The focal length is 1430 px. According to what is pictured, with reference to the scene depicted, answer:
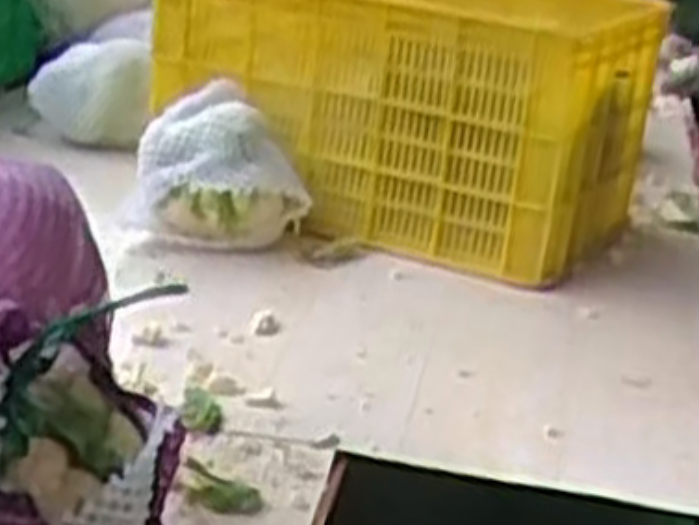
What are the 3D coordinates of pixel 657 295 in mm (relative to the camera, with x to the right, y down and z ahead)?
(351, 38, 1619)

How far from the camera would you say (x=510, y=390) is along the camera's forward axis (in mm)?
1238

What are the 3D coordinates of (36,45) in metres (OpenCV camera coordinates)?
(-0.423, -0.293, 1.957)

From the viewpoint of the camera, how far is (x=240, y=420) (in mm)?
1158

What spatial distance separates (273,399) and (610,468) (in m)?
0.28

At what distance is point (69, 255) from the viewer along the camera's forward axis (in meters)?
0.92

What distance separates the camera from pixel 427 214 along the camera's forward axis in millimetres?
1567

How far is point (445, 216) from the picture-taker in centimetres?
154.7

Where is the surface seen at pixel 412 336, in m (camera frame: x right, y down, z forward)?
(0.060, 0.070, 1.347)

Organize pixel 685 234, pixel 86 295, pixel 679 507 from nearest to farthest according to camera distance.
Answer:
pixel 86 295 < pixel 679 507 < pixel 685 234

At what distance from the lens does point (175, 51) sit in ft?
5.74

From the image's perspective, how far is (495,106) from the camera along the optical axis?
1.47 m

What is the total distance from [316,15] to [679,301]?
0.52 metres

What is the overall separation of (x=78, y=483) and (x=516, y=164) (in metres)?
0.83

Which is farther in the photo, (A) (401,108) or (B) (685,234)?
(B) (685,234)

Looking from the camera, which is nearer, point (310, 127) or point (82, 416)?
point (82, 416)

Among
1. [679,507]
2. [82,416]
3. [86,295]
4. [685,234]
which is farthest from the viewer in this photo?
[685,234]

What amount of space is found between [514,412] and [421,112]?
42.6cm

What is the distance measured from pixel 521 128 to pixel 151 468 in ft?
2.52

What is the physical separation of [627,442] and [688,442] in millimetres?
65

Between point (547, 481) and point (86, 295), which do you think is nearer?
point (86, 295)

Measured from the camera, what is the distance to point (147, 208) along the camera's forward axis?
153.4cm

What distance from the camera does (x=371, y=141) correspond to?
5.235 feet
